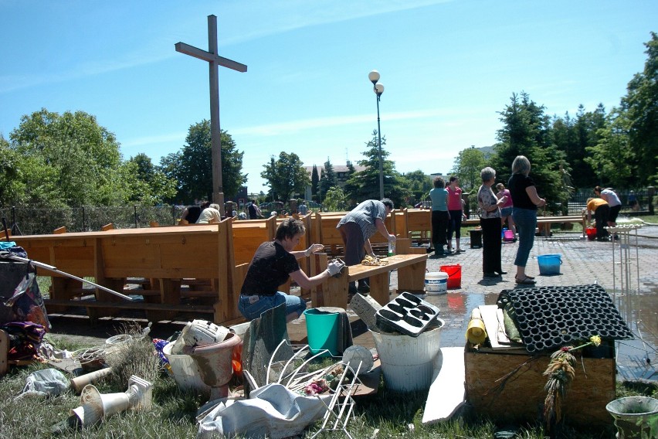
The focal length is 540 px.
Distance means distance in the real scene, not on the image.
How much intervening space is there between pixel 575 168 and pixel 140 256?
223 feet

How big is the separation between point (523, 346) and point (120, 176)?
41.4 m

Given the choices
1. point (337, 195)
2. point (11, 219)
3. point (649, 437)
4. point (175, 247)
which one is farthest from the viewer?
point (337, 195)

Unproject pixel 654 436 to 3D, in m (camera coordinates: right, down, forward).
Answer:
(1.71, 1.13, 2.83)

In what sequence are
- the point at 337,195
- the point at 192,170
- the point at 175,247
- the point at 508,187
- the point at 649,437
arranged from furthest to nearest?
the point at 192,170, the point at 337,195, the point at 508,187, the point at 175,247, the point at 649,437

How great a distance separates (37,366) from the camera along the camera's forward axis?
5.08 m

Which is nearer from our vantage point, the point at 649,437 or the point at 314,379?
the point at 649,437

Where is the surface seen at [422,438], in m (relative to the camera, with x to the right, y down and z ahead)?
(0.56, 1.30, 3.20)

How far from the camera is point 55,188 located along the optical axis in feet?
86.5

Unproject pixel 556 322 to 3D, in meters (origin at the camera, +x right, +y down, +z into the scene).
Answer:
(1.45, 0.66, 3.43)

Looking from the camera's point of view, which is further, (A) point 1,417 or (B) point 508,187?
(B) point 508,187

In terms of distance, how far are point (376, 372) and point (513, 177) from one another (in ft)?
15.2

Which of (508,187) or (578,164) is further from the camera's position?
(578,164)

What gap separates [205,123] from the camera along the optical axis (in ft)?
202

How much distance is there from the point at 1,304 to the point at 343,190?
42.3m

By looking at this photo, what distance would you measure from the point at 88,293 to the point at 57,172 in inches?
805

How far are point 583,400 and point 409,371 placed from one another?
3.91 feet

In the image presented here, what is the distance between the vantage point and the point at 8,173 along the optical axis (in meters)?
19.5

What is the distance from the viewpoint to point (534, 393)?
338 centimetres

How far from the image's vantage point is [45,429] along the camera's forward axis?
3.73 metres

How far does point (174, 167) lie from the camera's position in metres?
60.0

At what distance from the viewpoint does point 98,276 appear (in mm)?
7312

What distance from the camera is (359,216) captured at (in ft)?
25.1
